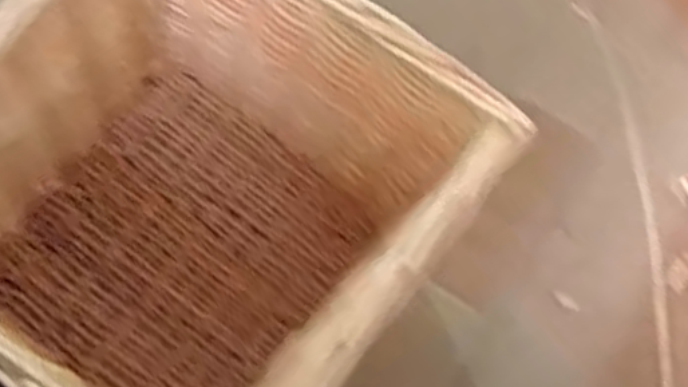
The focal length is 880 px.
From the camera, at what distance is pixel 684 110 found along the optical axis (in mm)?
917

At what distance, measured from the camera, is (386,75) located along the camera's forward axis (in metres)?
0.61

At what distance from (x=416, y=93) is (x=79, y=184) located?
13.47 inches

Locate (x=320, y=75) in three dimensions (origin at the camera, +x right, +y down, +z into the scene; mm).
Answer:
(-20, -89, 669)

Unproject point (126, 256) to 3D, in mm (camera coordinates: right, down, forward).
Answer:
(-199, 58, 777)

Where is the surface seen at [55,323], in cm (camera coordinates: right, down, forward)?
(-25.4, 11.5, 74.1)

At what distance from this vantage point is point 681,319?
86.6cm

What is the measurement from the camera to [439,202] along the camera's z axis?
1.756ft

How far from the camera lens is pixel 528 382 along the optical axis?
80.6 centimetres

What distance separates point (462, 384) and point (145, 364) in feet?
0.92

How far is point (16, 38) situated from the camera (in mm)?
527

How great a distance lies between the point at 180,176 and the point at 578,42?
392mm

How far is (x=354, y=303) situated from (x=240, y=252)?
30.9 cm

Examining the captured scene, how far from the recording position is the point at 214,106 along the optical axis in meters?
0.83

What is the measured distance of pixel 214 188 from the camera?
0.82 meters

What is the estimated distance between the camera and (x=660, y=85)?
2.986 ft
